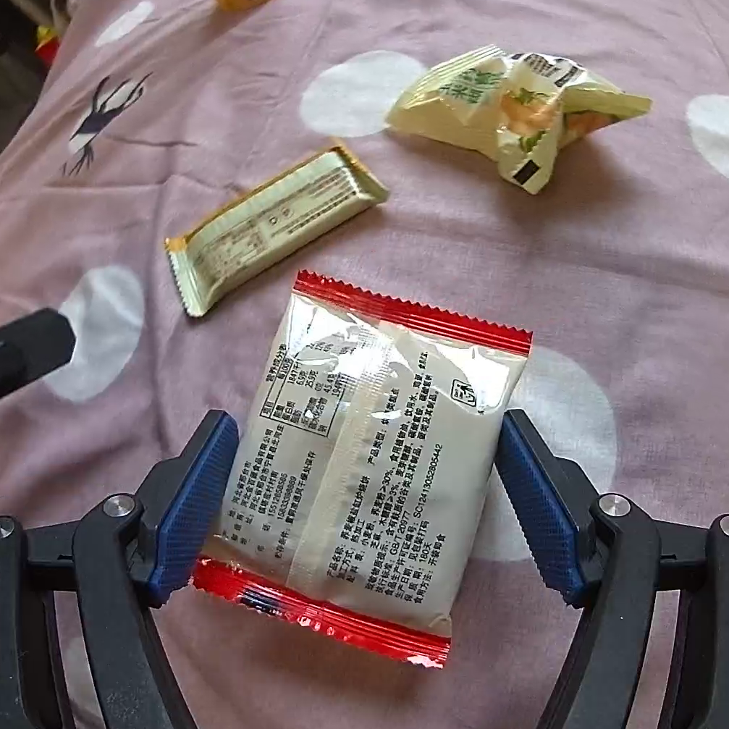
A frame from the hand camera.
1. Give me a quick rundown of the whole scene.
A gripper with blue-padded jaws is positioned around a white packet with red ends, printed with Chinese text. Behind it are a slim cream and gold packet and a crumpled pale yellow-green one. They're all on a pinkish-purple cloth with white spots.
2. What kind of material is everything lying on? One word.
Fabric
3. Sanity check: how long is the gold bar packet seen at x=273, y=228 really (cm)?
~9.4 centimeters
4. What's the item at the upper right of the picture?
a crumpled pale yellow-green snack bag
